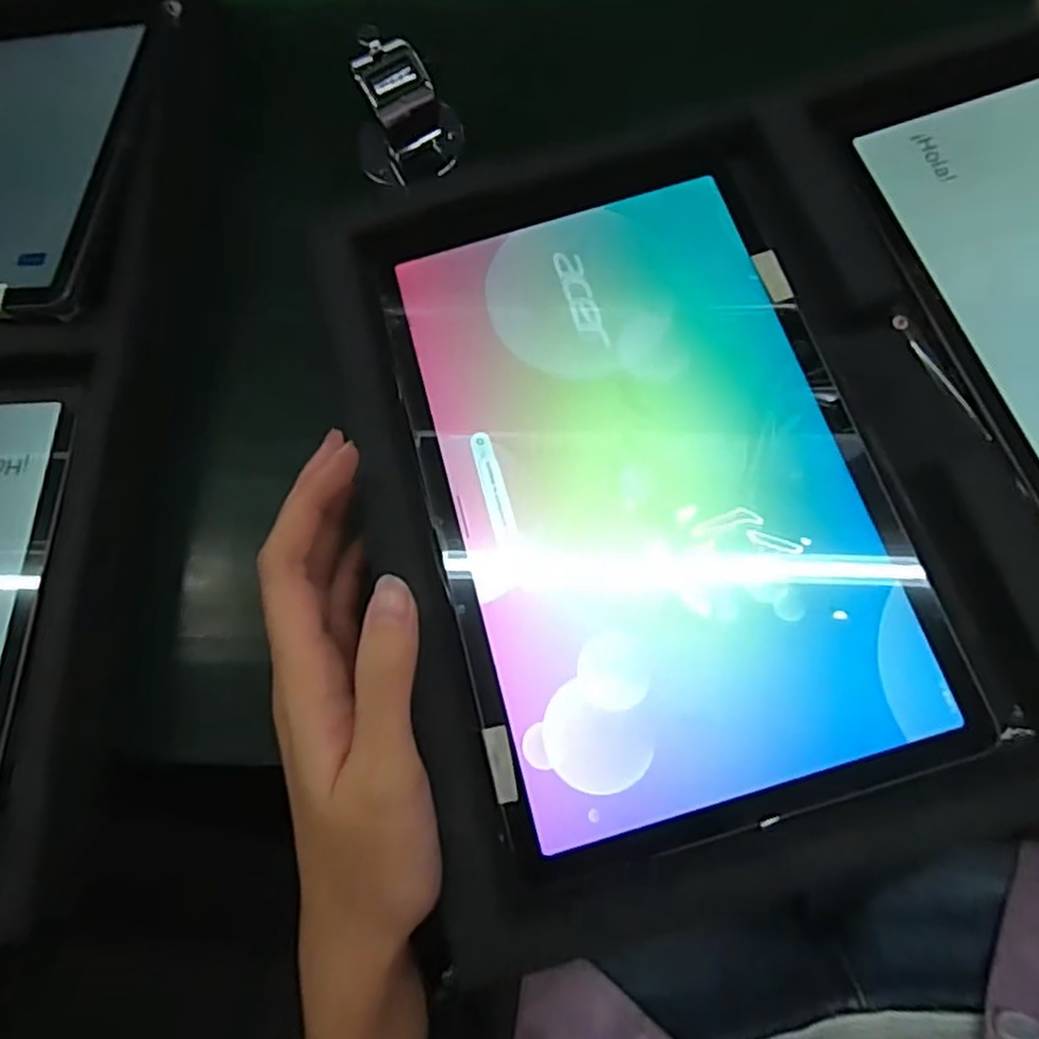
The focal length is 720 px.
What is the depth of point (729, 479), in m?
0.269
